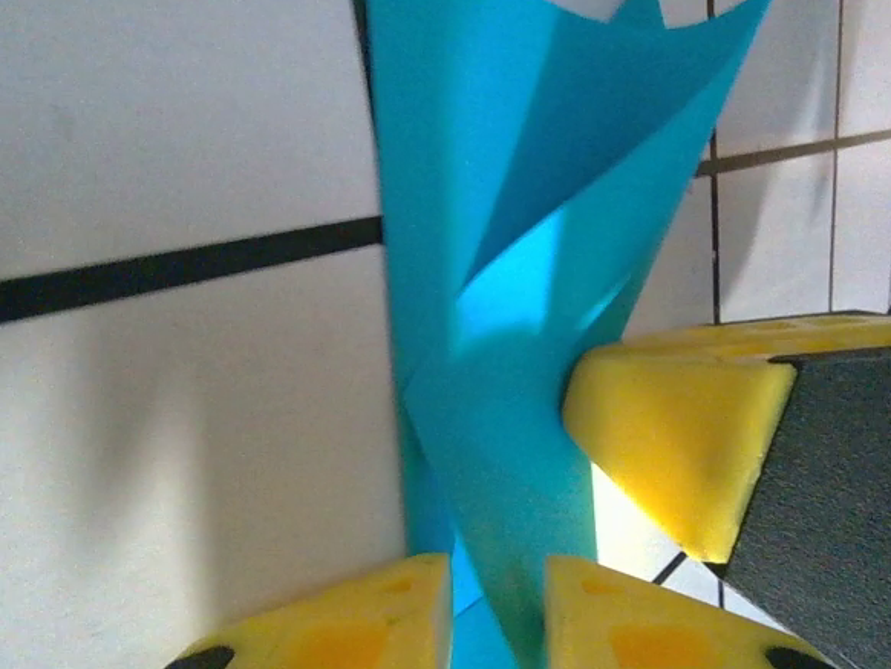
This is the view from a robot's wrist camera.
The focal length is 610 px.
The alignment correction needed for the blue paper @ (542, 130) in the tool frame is 0.008 metres right and 0.062 metres up.
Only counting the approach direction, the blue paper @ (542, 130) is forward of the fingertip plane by 0.038 metres.
